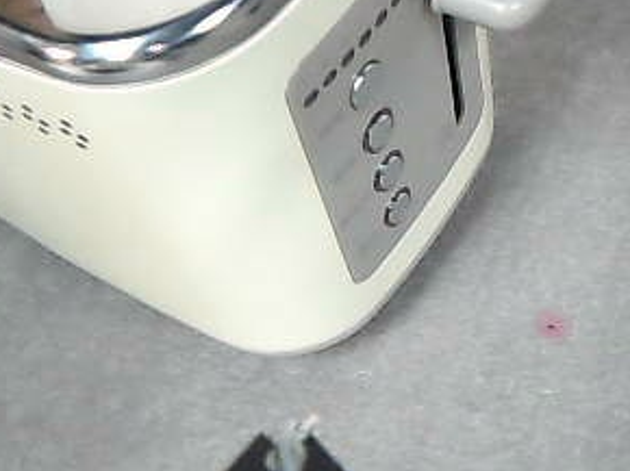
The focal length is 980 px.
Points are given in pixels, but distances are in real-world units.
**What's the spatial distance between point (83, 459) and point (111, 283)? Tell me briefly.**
The 3D distance between point (83, 459) and point (111, 283) comes to 68 mm.

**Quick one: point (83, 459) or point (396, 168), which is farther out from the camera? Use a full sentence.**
Between point (83, 459) and point (396, 168), the one that lies farther from the camera is point (83, 459).

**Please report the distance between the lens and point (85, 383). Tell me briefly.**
Measured from the camera, point (85, 383) is 389 mm away.

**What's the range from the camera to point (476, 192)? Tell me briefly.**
Looking through the camera, point (476, 192) is about 396 mm away.

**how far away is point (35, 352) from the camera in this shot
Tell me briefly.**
By my estimate, point (35, 352) is 401 mm from the camera.

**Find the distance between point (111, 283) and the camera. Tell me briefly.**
The range from the camera to point (111, 283) is 383 mm.

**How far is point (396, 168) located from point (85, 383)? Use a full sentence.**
In the real scene, point (396, 168) and point (85, 383) are separated by 163 mm, point to point.

